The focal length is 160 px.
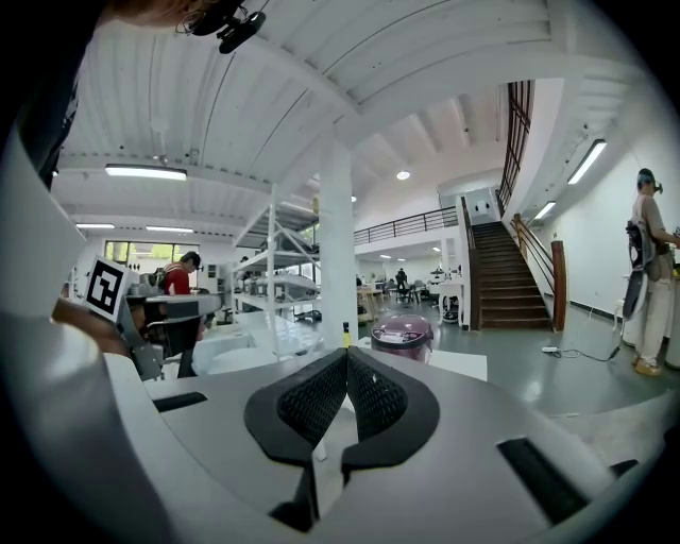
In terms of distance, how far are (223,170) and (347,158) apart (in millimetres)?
1941

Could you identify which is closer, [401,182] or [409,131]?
[409,131]

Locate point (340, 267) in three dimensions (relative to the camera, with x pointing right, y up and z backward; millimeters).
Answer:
(-71, 23, -1361)

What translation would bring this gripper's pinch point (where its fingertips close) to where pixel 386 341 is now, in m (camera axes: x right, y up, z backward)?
(0.146, -0.214, -0.454)

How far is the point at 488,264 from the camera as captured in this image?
10.251 ft

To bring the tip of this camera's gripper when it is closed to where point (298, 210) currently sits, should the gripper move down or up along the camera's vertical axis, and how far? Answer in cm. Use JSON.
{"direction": "up", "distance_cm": 61.2}

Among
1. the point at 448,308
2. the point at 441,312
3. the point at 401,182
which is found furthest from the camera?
the point at 401,182

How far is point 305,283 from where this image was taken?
56.06 inches

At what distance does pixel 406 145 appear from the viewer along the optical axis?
5235 mm

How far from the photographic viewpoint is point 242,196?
2.692 m

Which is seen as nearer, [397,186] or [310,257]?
[310,257]

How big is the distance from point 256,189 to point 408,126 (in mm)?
5624

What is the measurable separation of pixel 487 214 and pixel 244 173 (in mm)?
8198

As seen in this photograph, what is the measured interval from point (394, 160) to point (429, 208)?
8.613 ft

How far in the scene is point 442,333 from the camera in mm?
2248

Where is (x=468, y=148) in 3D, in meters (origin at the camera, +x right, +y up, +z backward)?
(4.915, 5.034, -4.725)

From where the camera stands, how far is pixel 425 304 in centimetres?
468.9

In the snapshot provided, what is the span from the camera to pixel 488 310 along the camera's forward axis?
2173mm

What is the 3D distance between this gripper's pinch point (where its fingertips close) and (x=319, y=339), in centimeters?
148.8

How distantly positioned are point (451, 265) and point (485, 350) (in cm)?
536.6

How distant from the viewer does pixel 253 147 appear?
1.542 metres

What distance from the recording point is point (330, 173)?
1.377m

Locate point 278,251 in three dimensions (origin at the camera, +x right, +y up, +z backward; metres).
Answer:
(-0.558, 0.149, -1.212)

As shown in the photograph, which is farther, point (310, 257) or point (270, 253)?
point (310, 257)

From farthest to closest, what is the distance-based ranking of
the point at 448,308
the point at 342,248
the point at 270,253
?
the point at 448,308 > the point at 342,248 > the point at 270,253

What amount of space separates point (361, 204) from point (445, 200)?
4246 millimetres

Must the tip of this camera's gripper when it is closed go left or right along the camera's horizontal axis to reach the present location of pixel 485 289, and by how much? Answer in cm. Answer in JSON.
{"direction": "right", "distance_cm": 263.6}
